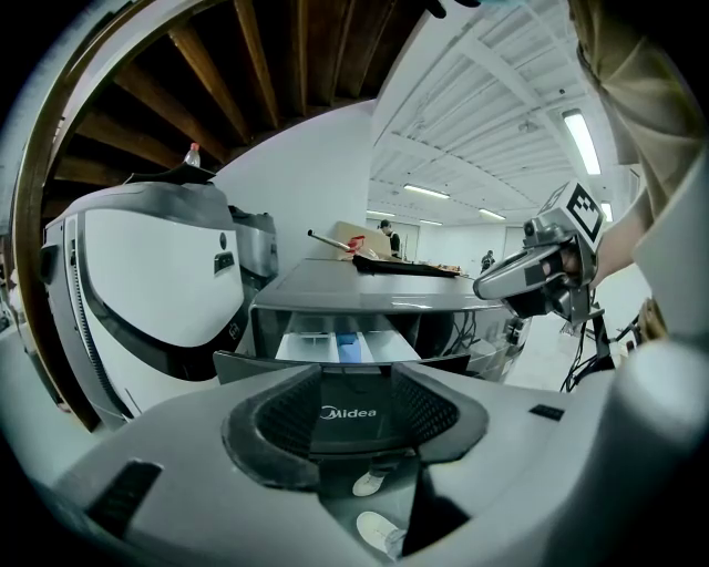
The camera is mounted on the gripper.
**Question:** In this picture, how far from the camera is the point at (x=442, y=348) in cm?
**Answer:** The point at (x=442, y=348) is at a depth of 21.9cm.

**Question:** Measured from the camera, is the point at (x=294, y=161) farther than the point at (x=359, y=349)?
**Answer:** yes

**Question:** Could you tell me how far apart the point at (x=339, y=414) and the blue insert at (x=346, y=344) really are in cm?
**Answer:** As the crow flies, the point at (x=339, y=414) to the blue insert at (x=346, y=344) is 9.9cm.

